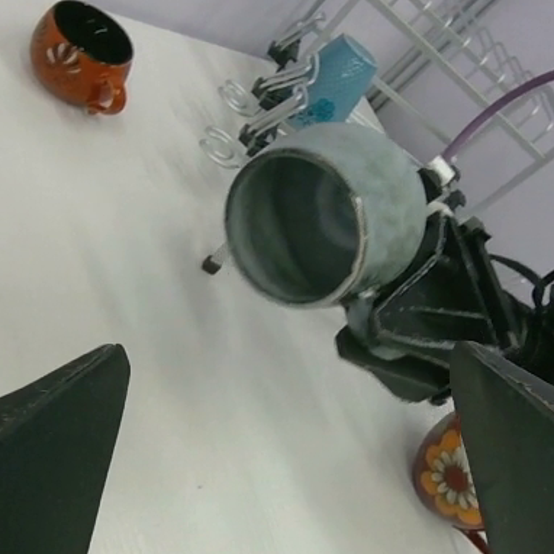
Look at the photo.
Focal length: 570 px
**Please tell me the depth of the orange cup as seen from the camera. (in m) Use a full sentence.**
Relative to the camera, the orange cup sits at a depth of 0.459 m.

**Quick check: the orange cup wider than 0.045 m? Reply YES or NO.**
YES.

